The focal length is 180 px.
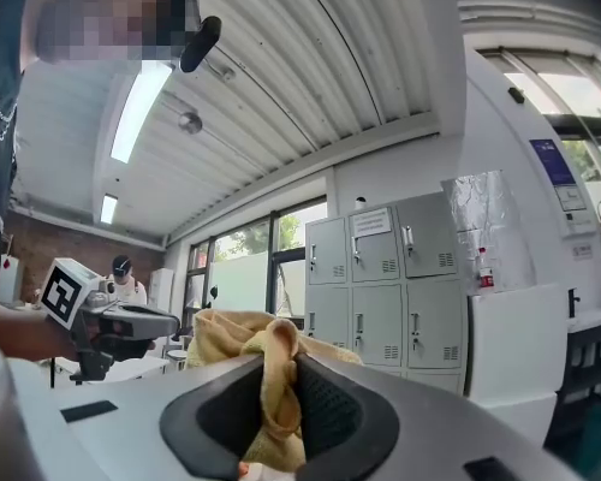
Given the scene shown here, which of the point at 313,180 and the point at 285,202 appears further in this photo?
the point at 285,202

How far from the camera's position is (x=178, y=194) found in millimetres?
2669

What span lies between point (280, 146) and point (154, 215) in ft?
10.423

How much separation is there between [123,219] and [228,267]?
3.061m

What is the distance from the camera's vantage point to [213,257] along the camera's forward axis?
3.487 metres

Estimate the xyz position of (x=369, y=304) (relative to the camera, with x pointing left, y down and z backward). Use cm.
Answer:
(-38.4, 34.4, -93.1)

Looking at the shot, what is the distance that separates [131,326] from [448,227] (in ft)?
3.966

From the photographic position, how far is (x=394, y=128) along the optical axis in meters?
1.563

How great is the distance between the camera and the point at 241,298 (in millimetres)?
2659

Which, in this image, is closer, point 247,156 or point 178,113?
point 178,113

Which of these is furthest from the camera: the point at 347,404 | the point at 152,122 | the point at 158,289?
the point at 158,289

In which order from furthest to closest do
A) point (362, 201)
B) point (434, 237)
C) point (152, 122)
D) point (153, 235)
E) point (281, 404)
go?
point (153, 235), point (152, 122), point (362, 201), point (434, 237), point (281, 404)

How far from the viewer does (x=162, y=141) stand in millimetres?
1669

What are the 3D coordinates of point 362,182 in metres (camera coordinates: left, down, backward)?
(-0.603, -0.573, -1.732)

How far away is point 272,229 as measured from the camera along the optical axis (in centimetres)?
257.6

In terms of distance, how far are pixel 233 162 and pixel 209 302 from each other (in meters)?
2.514

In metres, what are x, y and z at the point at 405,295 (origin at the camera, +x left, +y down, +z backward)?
(-0.546, 0.268, -0.847)

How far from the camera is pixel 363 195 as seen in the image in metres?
1.682

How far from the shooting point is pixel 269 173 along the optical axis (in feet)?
7.812

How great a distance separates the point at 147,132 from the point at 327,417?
8.497 feet

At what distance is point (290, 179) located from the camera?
2206mm

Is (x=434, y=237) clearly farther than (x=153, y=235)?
No

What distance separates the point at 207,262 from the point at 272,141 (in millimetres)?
2703
